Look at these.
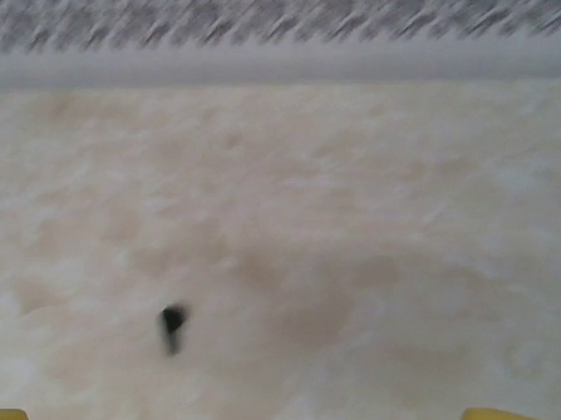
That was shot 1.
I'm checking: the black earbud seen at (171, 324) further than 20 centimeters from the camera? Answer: Yes.
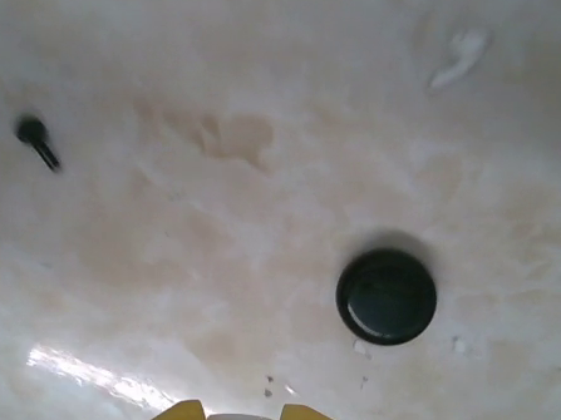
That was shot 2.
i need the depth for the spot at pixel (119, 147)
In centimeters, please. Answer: 26.6 centimeters.
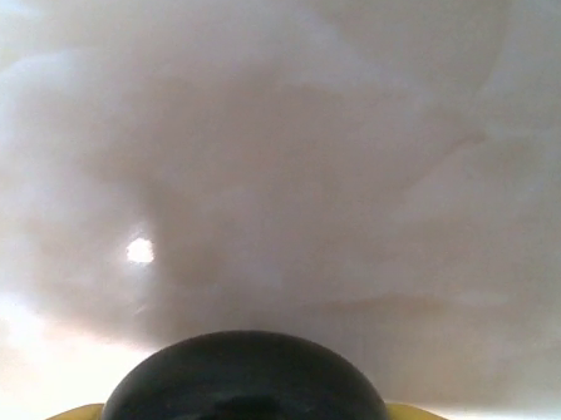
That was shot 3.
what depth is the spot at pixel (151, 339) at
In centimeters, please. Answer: 10.2 centimeters.
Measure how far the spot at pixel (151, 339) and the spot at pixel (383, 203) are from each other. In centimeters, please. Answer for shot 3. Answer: 5.6 centimeters.
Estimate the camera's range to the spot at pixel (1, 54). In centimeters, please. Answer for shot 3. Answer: 8.1 centimeters.
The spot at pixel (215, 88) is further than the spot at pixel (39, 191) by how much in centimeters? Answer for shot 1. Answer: 8.4 centimeters.
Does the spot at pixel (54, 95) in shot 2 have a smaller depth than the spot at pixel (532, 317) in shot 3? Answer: No.
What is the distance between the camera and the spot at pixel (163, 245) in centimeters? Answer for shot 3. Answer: 9.2 centimeters.
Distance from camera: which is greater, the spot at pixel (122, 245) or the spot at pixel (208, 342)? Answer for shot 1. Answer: The spot at pixel (122, 245).
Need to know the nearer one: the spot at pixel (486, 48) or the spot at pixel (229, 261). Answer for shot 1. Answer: The spot at pixel (229, 261).
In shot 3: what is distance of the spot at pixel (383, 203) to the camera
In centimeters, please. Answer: 8.3 centimeters.
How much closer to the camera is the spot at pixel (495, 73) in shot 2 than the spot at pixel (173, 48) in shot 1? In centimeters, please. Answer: 22.6 centimeters.
